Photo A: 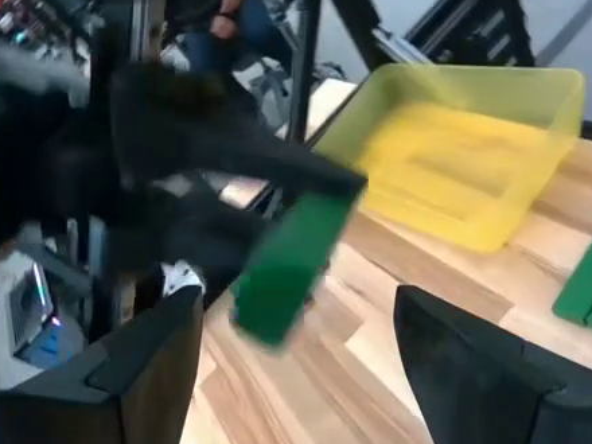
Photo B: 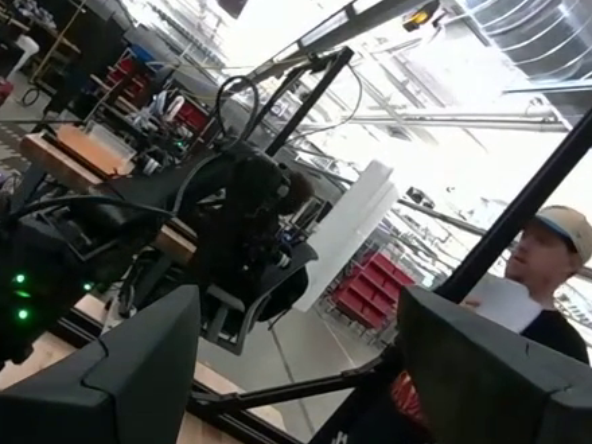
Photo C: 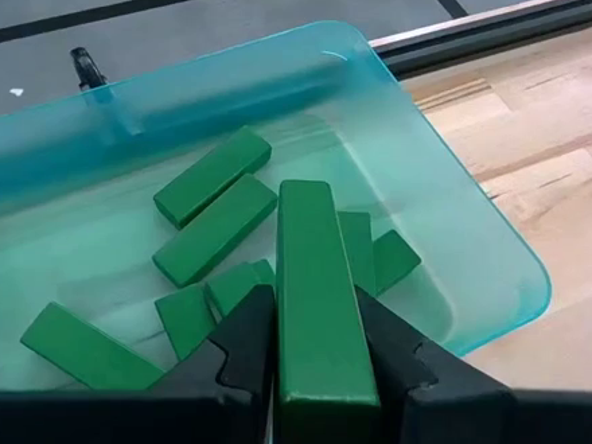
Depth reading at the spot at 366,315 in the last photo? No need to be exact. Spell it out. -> Nine centimetres.
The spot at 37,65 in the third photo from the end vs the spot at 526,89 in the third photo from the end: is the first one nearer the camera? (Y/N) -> Y.
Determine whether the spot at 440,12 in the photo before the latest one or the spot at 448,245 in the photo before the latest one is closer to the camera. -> The spot at 440,12 in the photo before the latest one.
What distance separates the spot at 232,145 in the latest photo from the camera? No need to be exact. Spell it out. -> Twenty-six centimetres.
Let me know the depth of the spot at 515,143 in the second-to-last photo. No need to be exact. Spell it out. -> Three hundred eighty-one centimetres.
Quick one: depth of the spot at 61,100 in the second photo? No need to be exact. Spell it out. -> Four hundred seventy-two centimetres.
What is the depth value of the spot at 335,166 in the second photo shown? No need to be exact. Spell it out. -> Five hundred thirty-one centimetres.
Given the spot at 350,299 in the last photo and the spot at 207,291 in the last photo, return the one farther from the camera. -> The spot at 207,291 in the last photo.
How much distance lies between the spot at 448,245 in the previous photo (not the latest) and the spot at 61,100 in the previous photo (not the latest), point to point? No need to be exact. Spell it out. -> Four hundred seventy-three centimetres.
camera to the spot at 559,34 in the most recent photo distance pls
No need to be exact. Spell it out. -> Thirty-seven centimetres.
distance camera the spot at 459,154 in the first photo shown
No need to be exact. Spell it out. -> Fifty-three centimetres.
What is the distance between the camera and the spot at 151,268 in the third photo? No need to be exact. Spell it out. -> Twenty-three centimetres.
